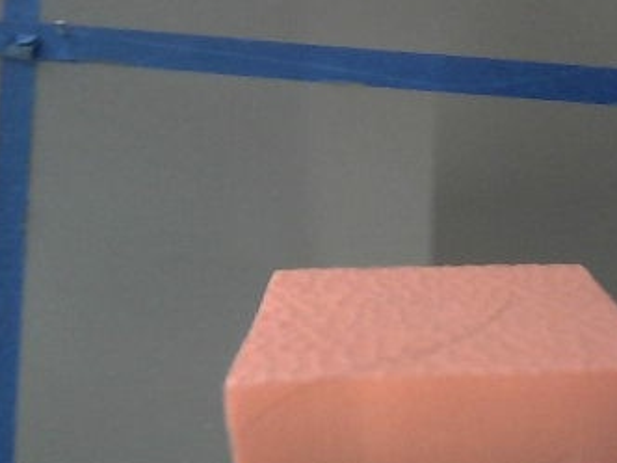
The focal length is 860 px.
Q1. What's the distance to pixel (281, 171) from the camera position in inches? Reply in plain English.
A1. The z-distance from the camera to pixel (281, 171) is 9.3 in.

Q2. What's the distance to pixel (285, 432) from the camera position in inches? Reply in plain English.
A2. The z-distance from the camera to pixel (285, 432) is 4.5 in.

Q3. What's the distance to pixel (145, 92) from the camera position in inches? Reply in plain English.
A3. The z-distance from the camera to pixel (145, 92) is 9.4 in.

